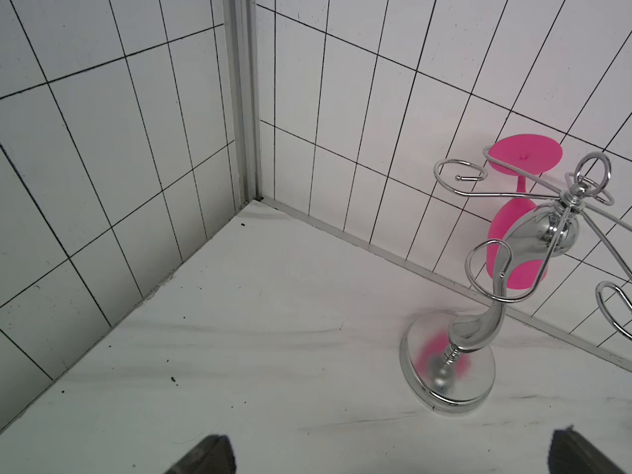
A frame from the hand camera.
1. When you look at this photo, can you tell me which of the two, the point at x=419, y=314 or the point at x=217, y=177, is positioned farther away from the camera that took it? Reply in plain English.
Of the point at x=419, y=314 and the point at x=217, y=177, the one with the larger depth is the point at x=217, y=177.
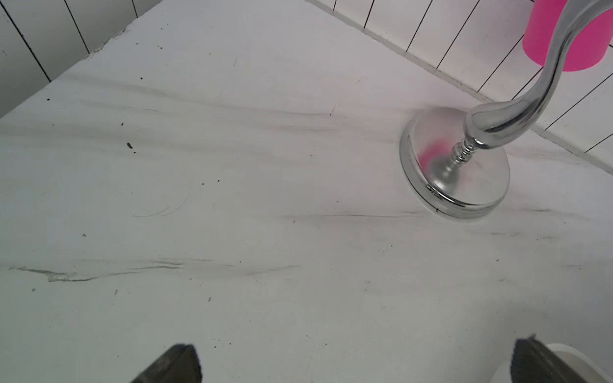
2. When you look at this photo, can you tell me which of the two, the point at x=126, y=308 or the point at x=302, y=95, is positioned farther away from the camera that took it? Reply in plain English.
Of the point at x=126, y=308 and the point at x=302, y=95, the one with the larger depth is the point at x=302, y=95.
